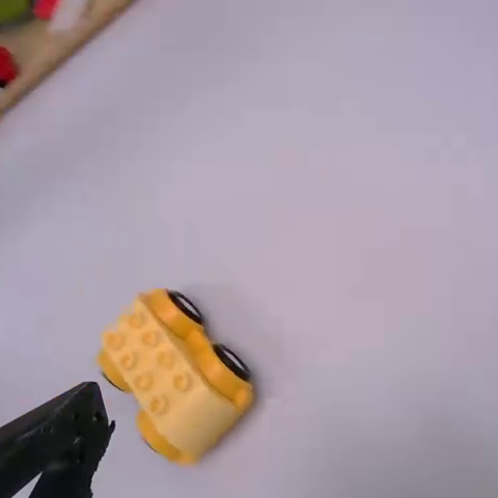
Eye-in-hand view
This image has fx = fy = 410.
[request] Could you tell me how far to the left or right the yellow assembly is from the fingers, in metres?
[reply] 0.057 to the left
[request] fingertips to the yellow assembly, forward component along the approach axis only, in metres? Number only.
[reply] 0.085
